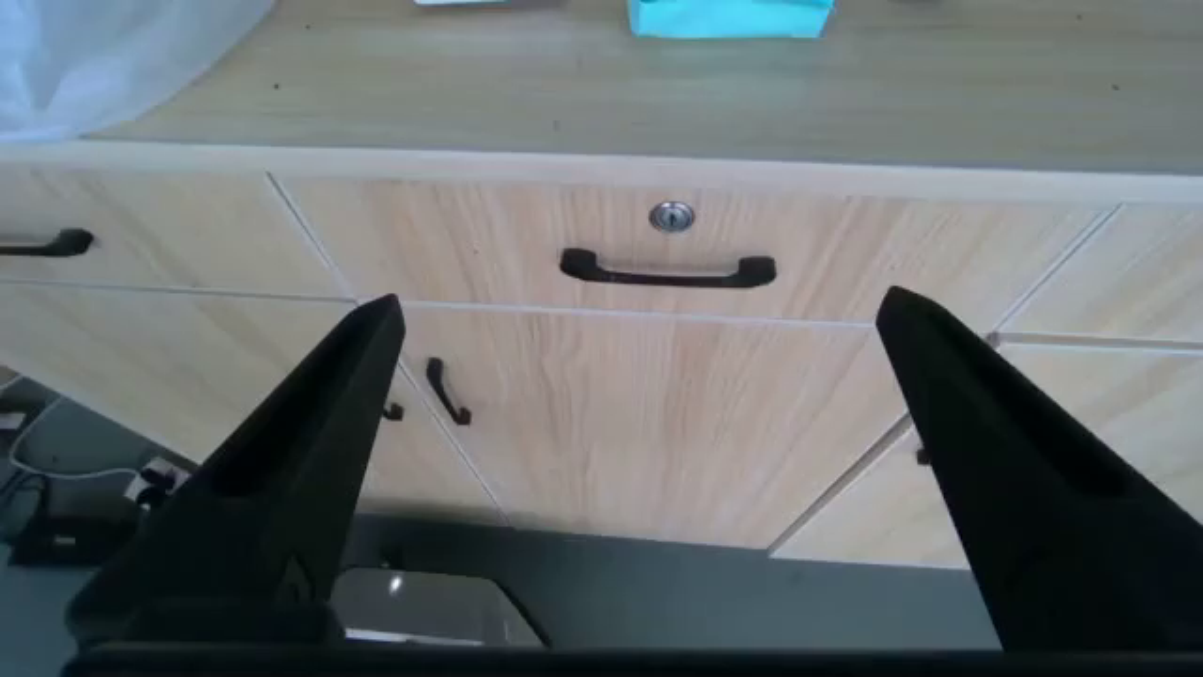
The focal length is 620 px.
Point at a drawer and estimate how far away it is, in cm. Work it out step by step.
Position in the image: (427, 241)
Edges: (318, 235), (1048, 268)
Apparent size = √((1048 − 318)² + (268 − 235)²) = 731 px
Physical size ≈ 42.4 cm
Distance from the camera = focal length × physical size ÷ apparent size = 620 × 42.4 ÷ 731 = 36.0 cm
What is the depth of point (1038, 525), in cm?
7.8
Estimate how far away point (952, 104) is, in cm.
31.7
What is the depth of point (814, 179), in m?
0.303
